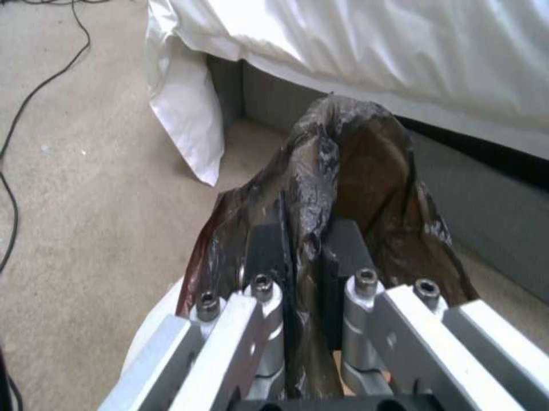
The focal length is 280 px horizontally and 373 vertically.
Prompt: Which one is more distant from the lens: the spot at pixel (29, 33) or the spot at pixel (172, 258)? Answer in JSON.
Response: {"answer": "spot at pixel (29, 33)"}

Prompt: What is the Euclidean distance between the spot at pixel (16, 258) and the spot at pixel (448, 96) (inches)? Answer in JSON.
Response: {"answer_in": 38.0}

Prompt: What depth would a depth sensor at the camera report for the spot at pixel (448, 96) (inches)? Answer in JSON.
Response: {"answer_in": 20.3}

Prompt: The spot at pixel (504, 200) or the spot at pixel (117, 161): which one is nearer the camera? Answer in JSON.
Response: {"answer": "spot at pixel (504, 200)"}

Prompt: From this vantage point, how far off is the spot at pixel (16, 258) (inches)? Answer in JSON.
Response: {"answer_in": 25.6}

